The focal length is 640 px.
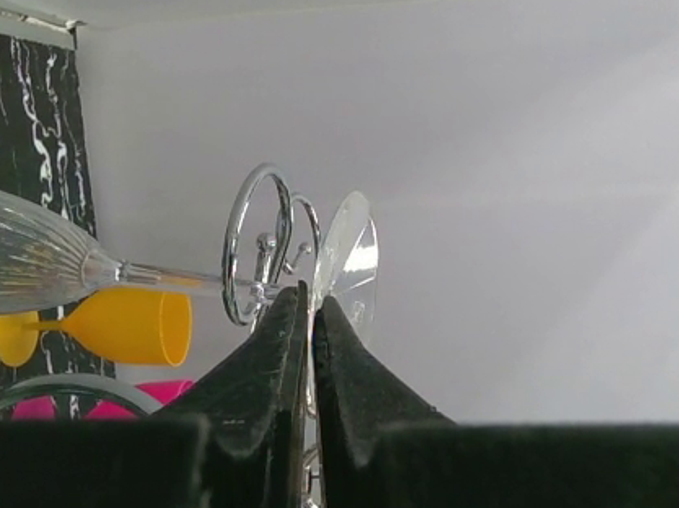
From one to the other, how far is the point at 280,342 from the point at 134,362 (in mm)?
531

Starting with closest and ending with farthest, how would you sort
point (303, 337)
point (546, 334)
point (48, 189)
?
point (303, 337) → point (48, 189) → point (546, 334)

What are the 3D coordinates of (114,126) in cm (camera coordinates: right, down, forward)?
(-29.5, -16.8, 81.9)

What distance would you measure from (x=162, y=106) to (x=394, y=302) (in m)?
0.392

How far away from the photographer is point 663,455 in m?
0.033

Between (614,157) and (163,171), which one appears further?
(163,171)

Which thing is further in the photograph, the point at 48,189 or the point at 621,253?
the point at 621,253

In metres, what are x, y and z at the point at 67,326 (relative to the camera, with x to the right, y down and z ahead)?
(-0.258, 0.069, 0.601)

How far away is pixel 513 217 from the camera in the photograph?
78.7cm

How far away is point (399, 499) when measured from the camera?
0.032m

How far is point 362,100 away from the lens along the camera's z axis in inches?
30.95

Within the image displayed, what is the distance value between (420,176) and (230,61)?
283 mm

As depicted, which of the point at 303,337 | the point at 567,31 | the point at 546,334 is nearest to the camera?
the point at 303,337

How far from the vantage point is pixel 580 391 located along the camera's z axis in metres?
0.813

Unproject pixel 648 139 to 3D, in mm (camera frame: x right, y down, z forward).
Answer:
(367, -137, 758)

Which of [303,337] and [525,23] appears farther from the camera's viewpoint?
[525,23]

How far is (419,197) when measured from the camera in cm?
79.5

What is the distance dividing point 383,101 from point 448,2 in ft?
0.468

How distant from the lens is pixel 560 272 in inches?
31.11

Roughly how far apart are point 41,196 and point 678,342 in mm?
758

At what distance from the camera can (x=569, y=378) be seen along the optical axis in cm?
81.2

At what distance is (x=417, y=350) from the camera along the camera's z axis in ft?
2.715

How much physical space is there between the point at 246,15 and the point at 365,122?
203 millimetres
